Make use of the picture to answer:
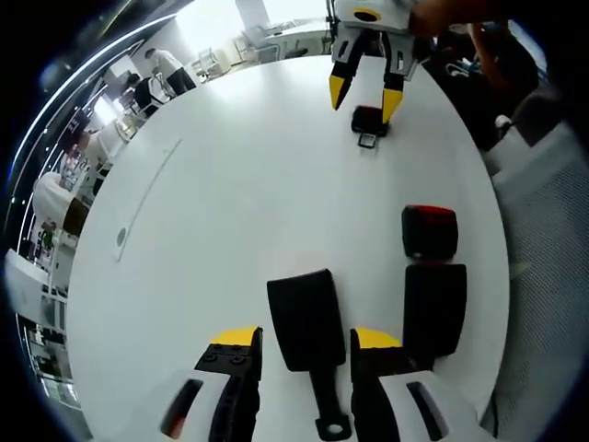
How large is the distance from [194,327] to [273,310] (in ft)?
0.368

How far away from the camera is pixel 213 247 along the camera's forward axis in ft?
0.686

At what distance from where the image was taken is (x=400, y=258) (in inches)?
6.64

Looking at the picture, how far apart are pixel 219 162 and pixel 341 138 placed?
18.4 centimetres

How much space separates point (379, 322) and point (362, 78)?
455 mm

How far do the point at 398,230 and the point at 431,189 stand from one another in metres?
0.074

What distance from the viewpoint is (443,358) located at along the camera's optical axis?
0.121 meters

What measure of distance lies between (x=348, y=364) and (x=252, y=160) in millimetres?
266

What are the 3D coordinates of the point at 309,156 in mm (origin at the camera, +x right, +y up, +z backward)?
(8, 100, -236)

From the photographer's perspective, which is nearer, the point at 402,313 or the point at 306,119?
the point at 402,313

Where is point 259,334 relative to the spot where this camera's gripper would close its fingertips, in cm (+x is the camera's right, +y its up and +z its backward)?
(-2.8, 0.3, 1.9)

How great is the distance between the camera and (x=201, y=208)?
23.6cm

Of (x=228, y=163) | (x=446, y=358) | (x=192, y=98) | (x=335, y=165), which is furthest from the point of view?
(x=192, y=98)

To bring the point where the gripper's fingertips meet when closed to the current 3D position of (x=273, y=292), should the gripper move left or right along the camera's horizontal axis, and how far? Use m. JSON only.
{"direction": "left", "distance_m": 0.027}

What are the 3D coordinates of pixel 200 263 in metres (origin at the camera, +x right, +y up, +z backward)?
(-0.120, -0.034, -0.204)

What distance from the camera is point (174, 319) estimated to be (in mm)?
182

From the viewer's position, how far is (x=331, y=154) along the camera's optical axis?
232mm

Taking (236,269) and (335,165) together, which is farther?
(335,165)

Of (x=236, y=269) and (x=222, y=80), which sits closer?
(x=236, y=269)

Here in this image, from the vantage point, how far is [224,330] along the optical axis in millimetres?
170

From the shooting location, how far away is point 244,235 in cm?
20.7

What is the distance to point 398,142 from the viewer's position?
0.734ft

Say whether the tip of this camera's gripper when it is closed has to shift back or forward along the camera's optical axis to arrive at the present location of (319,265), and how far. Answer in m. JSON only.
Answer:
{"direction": "forward", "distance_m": 0.065}

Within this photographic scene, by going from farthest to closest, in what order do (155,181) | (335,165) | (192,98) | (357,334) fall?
1. (192,98)
2. (155,181)
3. (335,165)
4. (357,334)

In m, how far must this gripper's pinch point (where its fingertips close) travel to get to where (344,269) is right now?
0.074

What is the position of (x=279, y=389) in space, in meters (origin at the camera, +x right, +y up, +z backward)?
(-0.023, -0.144, -0.139)

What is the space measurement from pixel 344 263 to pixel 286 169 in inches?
5.30
